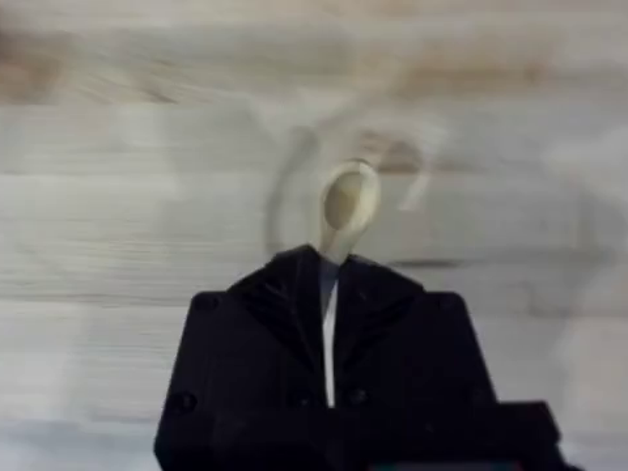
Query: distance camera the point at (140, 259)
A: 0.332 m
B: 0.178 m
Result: A: 0.332 m
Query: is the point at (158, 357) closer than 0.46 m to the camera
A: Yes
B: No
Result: A: Yes
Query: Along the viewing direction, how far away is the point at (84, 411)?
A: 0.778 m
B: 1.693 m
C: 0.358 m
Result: C: 0.358 m
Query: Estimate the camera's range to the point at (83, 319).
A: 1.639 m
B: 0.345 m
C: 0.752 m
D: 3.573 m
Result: B: 0.345 m
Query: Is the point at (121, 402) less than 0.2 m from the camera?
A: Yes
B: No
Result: B: No
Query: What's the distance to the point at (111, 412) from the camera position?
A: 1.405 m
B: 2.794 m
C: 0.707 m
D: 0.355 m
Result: D: 0.355 m
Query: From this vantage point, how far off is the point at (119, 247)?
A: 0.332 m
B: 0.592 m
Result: A: 0.332 m
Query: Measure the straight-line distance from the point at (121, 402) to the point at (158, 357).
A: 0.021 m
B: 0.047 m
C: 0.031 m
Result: B: 0.047 m
